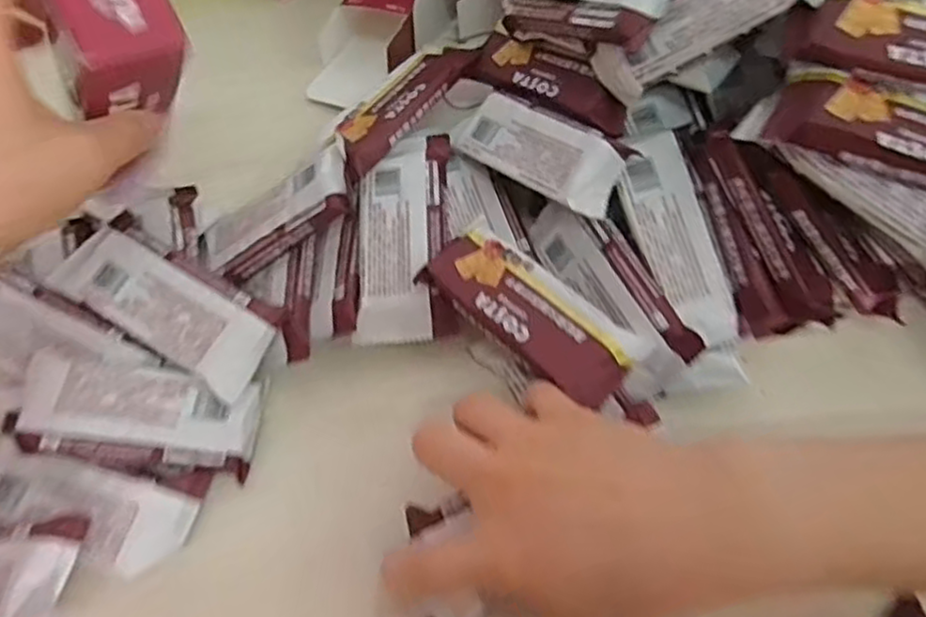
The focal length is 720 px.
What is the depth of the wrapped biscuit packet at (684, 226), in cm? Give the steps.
Endpoints: (638, 136), (715, 348)
True size ≈ 11.5 cm
Apparent size = √((715 − 638)² + (348 − 136)²) = 226 px
Depth = focal length × true size ÷ apparent size = 720 × 11.5 ÷ 226 = 36.6 cm
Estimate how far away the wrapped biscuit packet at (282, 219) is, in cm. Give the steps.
Endpoints: (206, 267), (345, 170)
True size ≈ 9.2 cm
Apparent size = √((345 − 206)² + (267 − 170)²) = 169 px
Depth = focal length × true size ÷ apparent size = 720 × 9.2 ÷ 169 = 39.2 cm
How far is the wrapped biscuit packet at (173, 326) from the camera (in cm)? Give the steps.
Endpoints: (74, 251), (258, 372)
True size ≈ 11.3 cm
Apparent size = √((258 − 74)² + (372 − 251)²) = 220 px
Depth = focal length × true size ÷ apparent size = 720 × 11.3 ÷ 220 = 37.0 cm
